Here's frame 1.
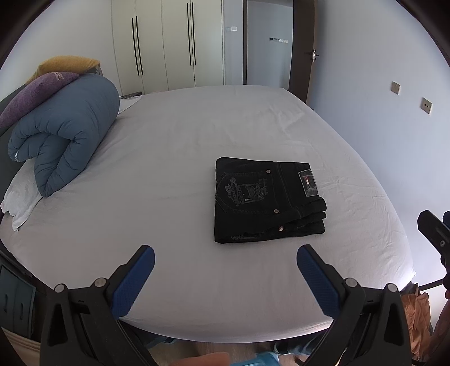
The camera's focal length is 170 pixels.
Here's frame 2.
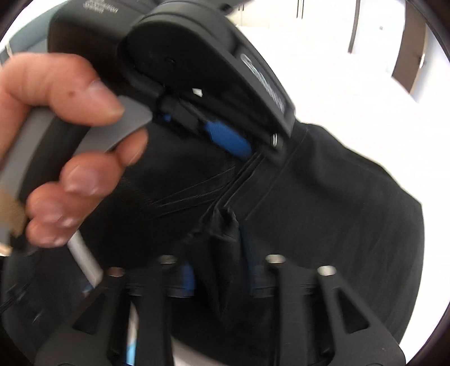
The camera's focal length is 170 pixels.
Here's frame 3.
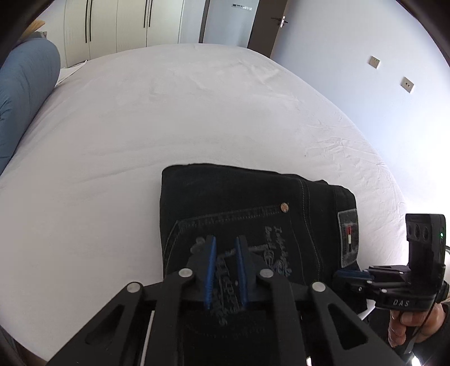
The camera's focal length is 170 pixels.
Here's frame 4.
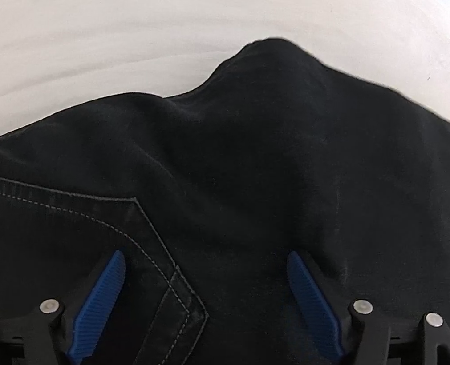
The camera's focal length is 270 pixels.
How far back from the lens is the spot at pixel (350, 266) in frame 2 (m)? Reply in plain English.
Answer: Looking through the camera, the spot at pixel (350, 266) in frame 2 is about 0.120 metres away.
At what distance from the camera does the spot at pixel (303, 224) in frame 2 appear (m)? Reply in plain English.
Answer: The depth of the spot at pixel (303, 224) in frame 2 is 0.150 metres.
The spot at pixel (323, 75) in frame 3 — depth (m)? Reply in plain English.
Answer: The distance from the camera to the spot at pixel (323, 75) in frame 3 is 1.155 metres.
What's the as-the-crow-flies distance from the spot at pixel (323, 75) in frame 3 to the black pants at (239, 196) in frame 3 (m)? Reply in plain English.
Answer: In the real scene, the spot at pixel (323, 75) in frame 3 and the black pants at (239, 196) in frame 3 are separated by 1.756 metres, point to point.
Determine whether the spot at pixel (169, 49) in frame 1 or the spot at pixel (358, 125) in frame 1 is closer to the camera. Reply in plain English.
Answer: Looking at the spot at pixel (169, 49) in frame 1 and the spot at pixel (358, 125) in frame 1, the camera sits closer to the spot at pixel (358, 125) in frame 1.
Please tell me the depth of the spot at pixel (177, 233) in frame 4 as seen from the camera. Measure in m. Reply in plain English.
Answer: The camera sees the spot at pixel (177, 233) in frame 4 at a depth of 0.136 metres.
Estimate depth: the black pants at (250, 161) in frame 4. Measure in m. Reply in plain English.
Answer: The range from the camera to the black pants at (250, 161) in frame 4 is 0.146 metres.
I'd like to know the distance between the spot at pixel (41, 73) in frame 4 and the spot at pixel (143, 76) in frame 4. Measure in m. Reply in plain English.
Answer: The distance from the spot at pixel (41, 73) in frame 4 to the spot at pixel (143, 76) in frame 4 is 0.102 metres.
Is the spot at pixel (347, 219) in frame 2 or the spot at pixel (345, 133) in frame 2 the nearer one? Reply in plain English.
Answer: Of the spot at pixel (347, 219) in frame 2 and the spot at pixel (345, 133) in frame 2, the lower depth value goes to the spot at pixel (347, 219) in frame 2.
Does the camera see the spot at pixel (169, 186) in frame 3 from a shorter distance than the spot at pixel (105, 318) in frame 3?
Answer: No.
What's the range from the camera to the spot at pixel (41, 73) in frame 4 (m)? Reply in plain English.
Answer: The range from the camera to the spot at pixel (41, 73) in frame 4 is 0.192 metres.
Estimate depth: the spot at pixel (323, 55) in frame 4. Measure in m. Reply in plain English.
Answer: The spot at pixel (323, 55) in frame 4 appears at a camera distance of 0.224 metres.
